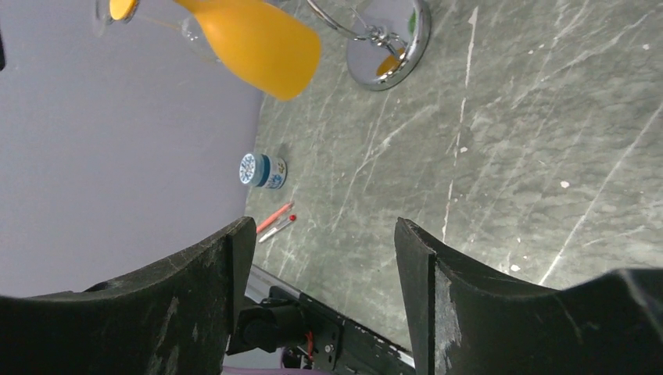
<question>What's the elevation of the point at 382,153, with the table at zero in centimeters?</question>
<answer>0.0 centimeters</answer>
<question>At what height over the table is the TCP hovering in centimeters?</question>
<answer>27.4 centimeters</answer>
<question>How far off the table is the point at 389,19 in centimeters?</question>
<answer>2.0 centimeters</answer>
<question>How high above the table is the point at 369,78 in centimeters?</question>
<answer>1.6 centimeters</answer>
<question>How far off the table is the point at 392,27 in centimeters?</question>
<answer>2.0 centimeters</answer>
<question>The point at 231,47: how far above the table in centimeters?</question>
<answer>25.2 centimeters</answer>
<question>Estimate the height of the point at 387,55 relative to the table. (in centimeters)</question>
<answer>1.9 centimeters</answer>
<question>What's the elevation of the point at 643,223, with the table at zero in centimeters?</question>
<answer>0.0 centimeters</answer>
